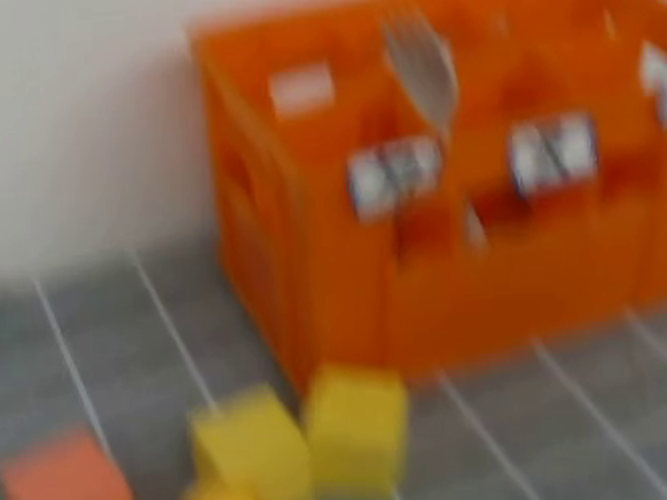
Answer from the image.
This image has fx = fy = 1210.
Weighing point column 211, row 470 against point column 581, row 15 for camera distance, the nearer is point column 211, row 470.
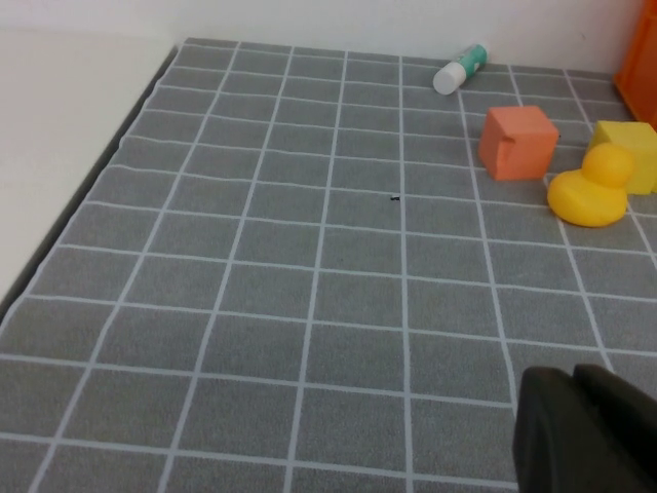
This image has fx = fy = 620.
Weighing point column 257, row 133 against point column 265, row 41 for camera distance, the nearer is point column 257, row 133.
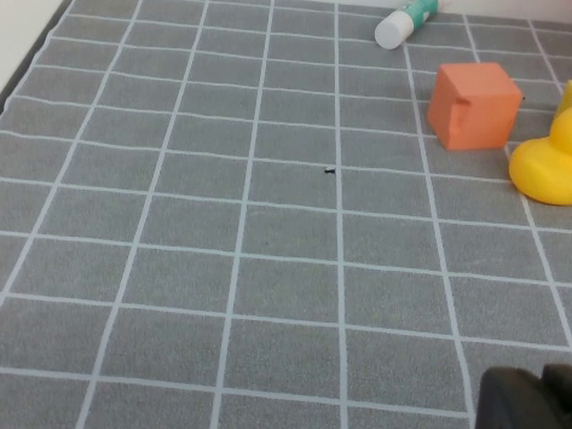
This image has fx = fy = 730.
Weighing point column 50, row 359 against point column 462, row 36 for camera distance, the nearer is point column 50, row 359.
